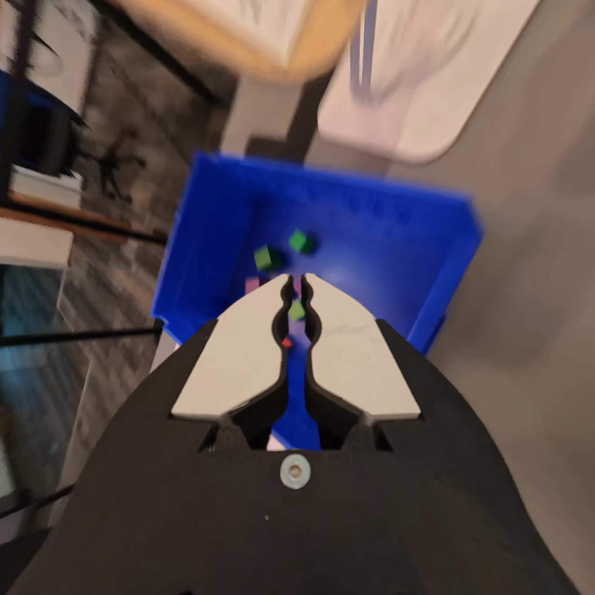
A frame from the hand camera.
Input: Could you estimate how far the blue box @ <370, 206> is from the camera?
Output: Approximately 21.1cm.
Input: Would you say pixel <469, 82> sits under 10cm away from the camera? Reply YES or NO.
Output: NO.
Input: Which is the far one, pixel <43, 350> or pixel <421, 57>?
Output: Pixel <43, 350>, it's more distant.
